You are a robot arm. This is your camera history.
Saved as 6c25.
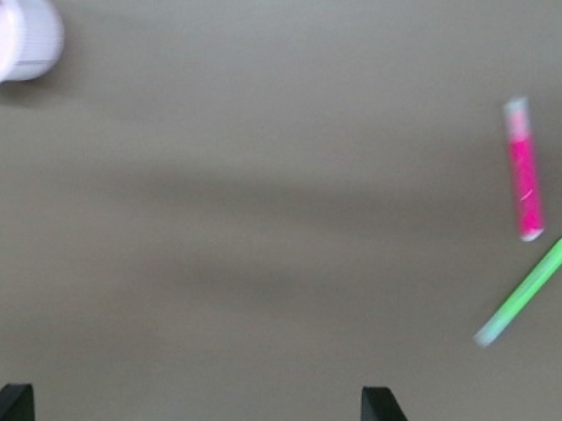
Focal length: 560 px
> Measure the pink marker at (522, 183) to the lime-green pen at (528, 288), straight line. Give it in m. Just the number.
0.102
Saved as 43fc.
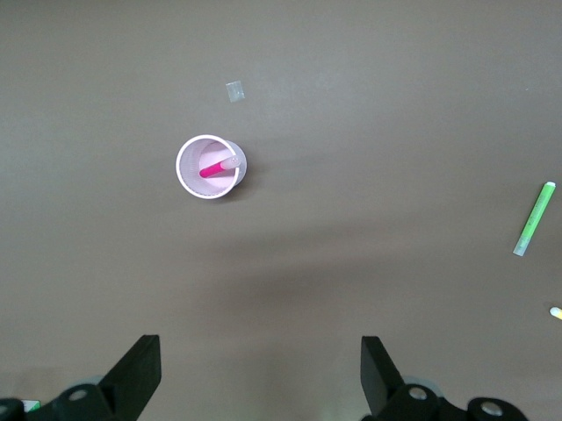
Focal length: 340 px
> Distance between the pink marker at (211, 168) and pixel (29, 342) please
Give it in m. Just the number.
0.508
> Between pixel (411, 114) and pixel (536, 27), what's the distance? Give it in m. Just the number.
0.223
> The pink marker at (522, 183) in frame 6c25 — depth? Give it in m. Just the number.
0.527
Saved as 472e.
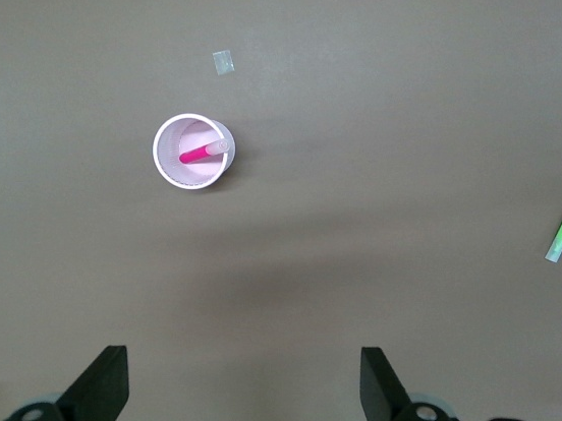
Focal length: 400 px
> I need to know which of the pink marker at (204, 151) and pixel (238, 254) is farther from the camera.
pixel (238, 254)
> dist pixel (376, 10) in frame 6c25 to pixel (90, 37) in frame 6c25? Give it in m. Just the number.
0.252
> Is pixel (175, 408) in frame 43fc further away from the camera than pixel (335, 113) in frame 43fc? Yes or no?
yes
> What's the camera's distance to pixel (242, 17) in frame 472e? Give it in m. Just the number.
0.529
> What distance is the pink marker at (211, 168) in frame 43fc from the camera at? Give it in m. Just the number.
0.537
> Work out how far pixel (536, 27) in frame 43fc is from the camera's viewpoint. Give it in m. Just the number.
0.520
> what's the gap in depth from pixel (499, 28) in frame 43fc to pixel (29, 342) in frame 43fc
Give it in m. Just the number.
0.129
